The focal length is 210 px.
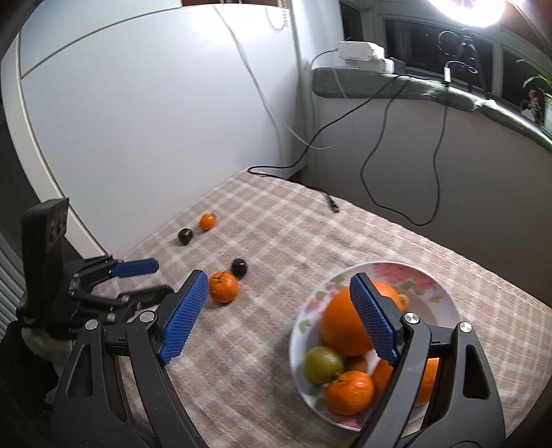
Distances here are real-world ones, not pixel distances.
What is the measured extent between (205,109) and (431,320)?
0.484 metres

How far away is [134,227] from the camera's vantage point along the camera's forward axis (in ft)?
1.111

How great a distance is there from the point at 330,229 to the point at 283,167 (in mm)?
353

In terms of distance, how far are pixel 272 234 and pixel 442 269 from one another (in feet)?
0.829

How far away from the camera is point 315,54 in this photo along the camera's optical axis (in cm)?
49.4

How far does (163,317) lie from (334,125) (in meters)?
0.581

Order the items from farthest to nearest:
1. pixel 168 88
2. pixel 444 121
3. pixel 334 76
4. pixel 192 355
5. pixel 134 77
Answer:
pixel 334 76 > pixel 444 121 > pixel 168 88 > pixel 134 77 > pixel 192 355

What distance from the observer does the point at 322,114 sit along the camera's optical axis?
537 mm

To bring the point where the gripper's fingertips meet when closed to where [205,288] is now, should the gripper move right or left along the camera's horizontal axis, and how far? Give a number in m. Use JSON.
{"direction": "left", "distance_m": 0.042}

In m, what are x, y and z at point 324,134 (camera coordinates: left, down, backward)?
(-0.135, -0.241, -0.573)

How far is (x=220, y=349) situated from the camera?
0.628ft

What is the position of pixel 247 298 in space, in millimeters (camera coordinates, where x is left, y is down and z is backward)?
(36, 96, -241)

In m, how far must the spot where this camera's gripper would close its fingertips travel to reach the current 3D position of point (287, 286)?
0.125

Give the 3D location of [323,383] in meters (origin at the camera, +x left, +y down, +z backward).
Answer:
(-0.036, 0.131, -0.127)

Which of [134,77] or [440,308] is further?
[134,77]

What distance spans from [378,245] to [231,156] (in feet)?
1.165

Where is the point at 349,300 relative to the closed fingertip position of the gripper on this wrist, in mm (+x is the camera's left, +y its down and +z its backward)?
(-58, 31, -29)

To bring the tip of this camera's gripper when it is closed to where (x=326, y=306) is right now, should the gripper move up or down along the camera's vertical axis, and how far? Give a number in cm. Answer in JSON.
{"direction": "down", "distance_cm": 4.4}

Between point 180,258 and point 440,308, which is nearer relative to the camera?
point 440,308

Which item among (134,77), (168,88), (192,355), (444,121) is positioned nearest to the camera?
(192,355)

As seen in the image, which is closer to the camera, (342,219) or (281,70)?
(342,219)

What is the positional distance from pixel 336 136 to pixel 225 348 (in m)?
0.555

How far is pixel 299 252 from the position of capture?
28.1 centimetres

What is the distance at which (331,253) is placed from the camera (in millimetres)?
271

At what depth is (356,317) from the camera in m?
0.144

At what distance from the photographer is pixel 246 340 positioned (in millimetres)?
199

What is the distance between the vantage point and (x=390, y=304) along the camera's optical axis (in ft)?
0.266
